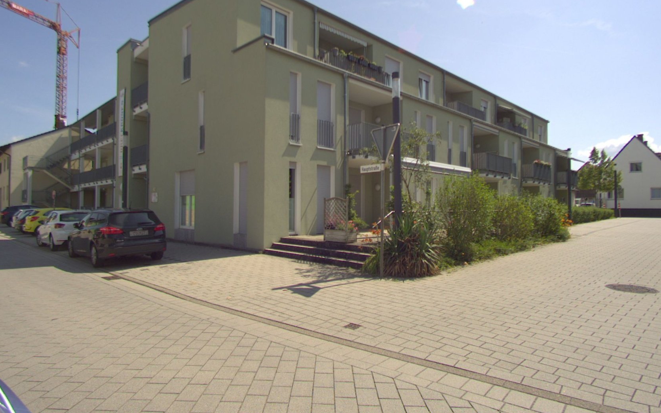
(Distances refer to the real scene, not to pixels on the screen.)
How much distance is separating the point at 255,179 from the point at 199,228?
3964 mm

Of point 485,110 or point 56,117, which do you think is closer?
point 485,110

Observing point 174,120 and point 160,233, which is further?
point 174,120

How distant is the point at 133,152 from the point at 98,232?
11585mm

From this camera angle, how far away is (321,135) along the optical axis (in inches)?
547

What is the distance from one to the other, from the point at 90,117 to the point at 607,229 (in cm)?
3905

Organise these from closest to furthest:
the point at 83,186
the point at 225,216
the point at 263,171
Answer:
the point at 263,171 → the point at 225,216 → the point at 83,186

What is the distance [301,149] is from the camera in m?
13.0

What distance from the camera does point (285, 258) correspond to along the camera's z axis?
1121 centimetres

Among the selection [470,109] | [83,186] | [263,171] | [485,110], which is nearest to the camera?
[263,171]

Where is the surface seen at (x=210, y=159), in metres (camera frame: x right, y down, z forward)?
(-4.40, -1.68, 14.27)

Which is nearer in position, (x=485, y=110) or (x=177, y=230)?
(x=177, y=230)

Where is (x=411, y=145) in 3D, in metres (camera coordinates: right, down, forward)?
(1.92, -1.42, 9.50)

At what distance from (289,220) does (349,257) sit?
3.38m

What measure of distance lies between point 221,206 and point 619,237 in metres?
16.6

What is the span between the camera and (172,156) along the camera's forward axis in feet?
54.3

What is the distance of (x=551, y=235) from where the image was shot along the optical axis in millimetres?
15503

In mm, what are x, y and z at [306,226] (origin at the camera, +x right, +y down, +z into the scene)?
(-810, 633, 13134)

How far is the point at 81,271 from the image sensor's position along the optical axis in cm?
980

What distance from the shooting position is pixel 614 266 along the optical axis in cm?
1007

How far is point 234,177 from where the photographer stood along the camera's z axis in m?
13.1

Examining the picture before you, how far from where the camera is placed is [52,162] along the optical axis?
125 ft

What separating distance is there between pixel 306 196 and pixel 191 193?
17.9 ft
